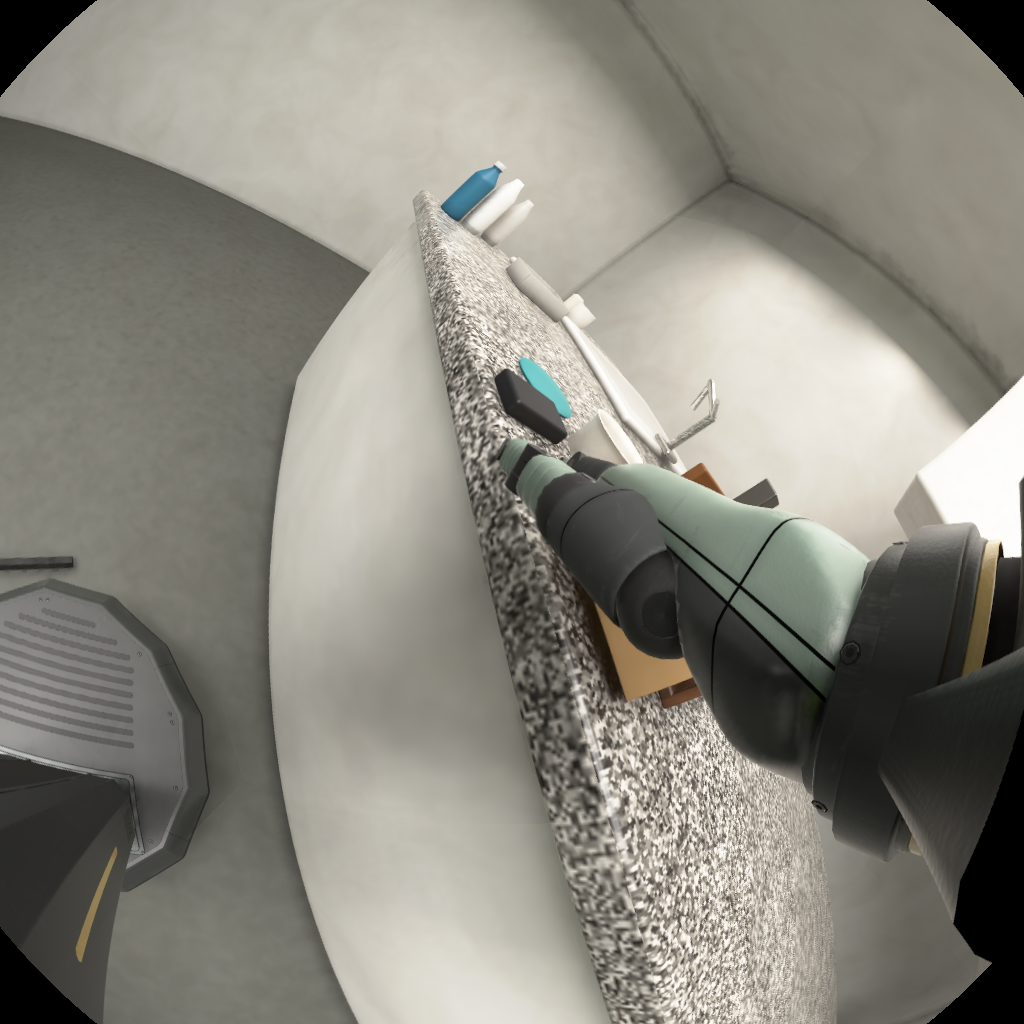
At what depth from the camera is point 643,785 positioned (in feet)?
0.762

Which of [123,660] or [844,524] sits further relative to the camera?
[844,524]

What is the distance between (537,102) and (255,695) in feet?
11.011

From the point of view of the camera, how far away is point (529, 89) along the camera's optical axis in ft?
4.980

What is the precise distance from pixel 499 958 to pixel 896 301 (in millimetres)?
2987

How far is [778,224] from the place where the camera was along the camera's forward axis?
1.857m

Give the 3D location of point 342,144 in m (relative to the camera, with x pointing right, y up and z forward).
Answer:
(-1.082, 2.346, 1.593)

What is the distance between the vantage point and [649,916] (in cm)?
15.4

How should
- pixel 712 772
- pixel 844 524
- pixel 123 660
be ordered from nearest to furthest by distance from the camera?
pixel 712 772, pixel 123 660, pixel 844 524

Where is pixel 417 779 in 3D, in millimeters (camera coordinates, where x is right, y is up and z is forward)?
(-110, -312, 382)

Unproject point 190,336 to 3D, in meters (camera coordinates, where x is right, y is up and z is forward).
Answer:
(-1.233, 0.673, 1.066)

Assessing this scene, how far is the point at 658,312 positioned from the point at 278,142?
112.97 inches

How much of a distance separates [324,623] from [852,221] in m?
3.117

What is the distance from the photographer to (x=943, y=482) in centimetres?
54.5

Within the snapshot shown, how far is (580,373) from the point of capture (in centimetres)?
85.5

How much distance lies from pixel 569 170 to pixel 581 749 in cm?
323.7

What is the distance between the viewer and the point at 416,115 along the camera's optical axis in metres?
1.559

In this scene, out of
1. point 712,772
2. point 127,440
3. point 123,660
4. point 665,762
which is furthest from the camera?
point 127,440

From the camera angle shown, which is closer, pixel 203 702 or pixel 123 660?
pixel 123 660

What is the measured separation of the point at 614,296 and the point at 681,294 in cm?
58.8

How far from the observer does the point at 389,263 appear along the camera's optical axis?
998mm

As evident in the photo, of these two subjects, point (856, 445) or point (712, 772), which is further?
point (856, 445)

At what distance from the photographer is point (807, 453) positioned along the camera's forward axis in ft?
5.280
